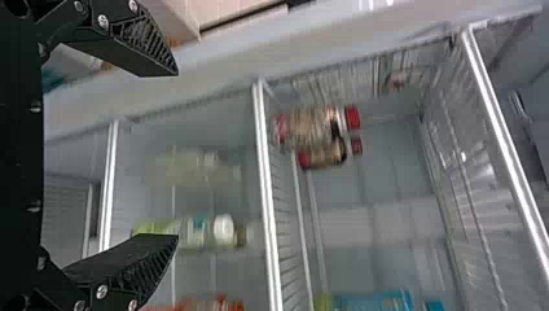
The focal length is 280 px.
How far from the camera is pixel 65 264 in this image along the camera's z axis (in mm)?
811

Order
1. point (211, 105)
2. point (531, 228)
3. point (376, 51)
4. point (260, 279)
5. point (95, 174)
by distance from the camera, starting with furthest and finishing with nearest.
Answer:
point (95, 174) → point (260, 279) → point (211, 105) → point (376, 51) → point (531, 228)

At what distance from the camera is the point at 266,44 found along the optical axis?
14.83 inches

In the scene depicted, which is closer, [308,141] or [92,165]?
[308,141]

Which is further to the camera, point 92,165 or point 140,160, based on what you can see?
point 92,165

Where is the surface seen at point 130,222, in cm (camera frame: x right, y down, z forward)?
(-26.3, 12.0, 49.4)

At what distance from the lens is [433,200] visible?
1.998 feet

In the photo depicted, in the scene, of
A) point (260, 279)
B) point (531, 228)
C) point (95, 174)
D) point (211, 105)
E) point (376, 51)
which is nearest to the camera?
point (531, 228)

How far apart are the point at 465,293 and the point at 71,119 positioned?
82.4 cm

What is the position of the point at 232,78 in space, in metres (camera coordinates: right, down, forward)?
(-0.073, -0.119, 0.441)

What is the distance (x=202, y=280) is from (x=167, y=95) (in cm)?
46.4

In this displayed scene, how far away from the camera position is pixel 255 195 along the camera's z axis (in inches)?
29.26

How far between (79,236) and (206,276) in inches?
18.38

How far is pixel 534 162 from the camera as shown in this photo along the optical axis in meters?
0.574

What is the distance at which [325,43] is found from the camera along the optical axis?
0.383m

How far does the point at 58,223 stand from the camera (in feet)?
2.681

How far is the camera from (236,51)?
1.265 ft

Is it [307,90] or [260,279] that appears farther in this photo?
[260,279]

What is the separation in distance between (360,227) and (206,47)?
49.7 centimetres

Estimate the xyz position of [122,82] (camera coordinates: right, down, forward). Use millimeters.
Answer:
(-245, -113, 438)

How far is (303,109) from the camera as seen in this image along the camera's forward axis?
42.9 centimetres

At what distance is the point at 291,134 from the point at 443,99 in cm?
27.7

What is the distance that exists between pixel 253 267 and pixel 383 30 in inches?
23.14
